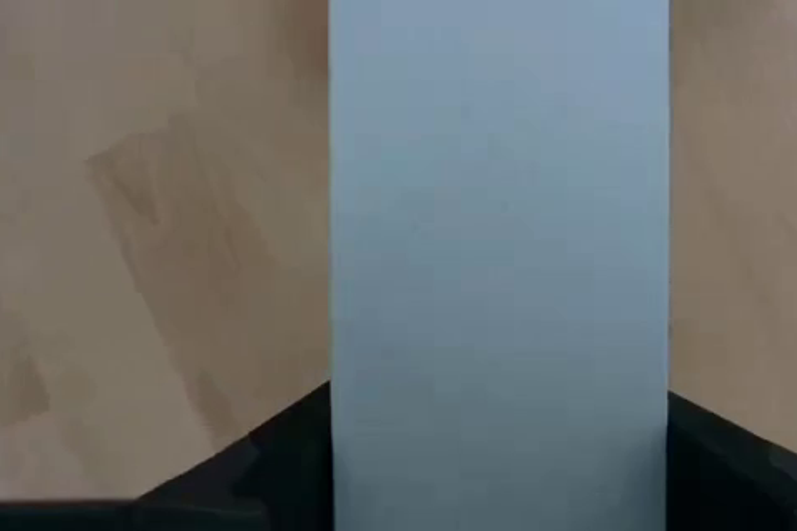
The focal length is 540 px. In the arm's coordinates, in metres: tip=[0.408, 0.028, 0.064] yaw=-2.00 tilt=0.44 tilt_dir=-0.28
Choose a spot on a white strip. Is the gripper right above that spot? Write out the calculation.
White strip: at (498, 94)
Spot straight below the gripper: (492, 393)
Gap right in the image ~ 0.001 m
Gap up in the image ~ 0.049 m
Image right, in the arm's axes = (cos(yaw), sin(yaw)) = (cos(-2.00), sin(-2.00)) = (-0.416, -0.909)
Image up, in the arm's axes = (-sin(yaw), cos(yaw)) = (0.909, -0.416)
Move = gap right * image right + gap up * image up = 0.001 * (-0.416, -0.909) + 0.049 * (0.909, -0.416) = (0.044, -0.021) m
Target = tip + move = (0.408, 0.028) + (0.044, -0.021) = (0.452, 0.007) m
Length of the move = sqrt(0.044**2 + (-0.021)**2) = 0.049 m
Lined up (within 0.02 m)? 0.049 >= 0.02, so no
